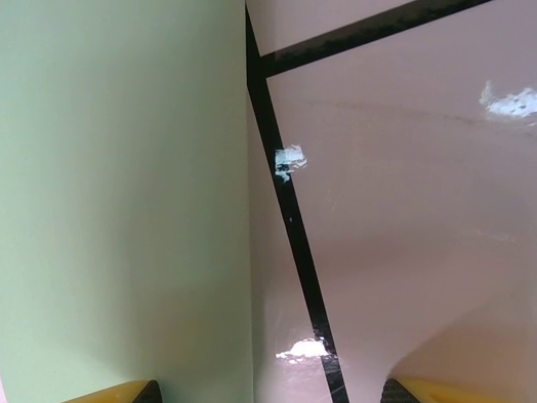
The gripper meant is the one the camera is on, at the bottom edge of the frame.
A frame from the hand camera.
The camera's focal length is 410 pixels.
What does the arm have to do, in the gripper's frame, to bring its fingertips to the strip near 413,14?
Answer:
2.3 cm to the right / 7.8 cm up / 0.9 cm forward.
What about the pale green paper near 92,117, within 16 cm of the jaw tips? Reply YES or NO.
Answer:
YES.
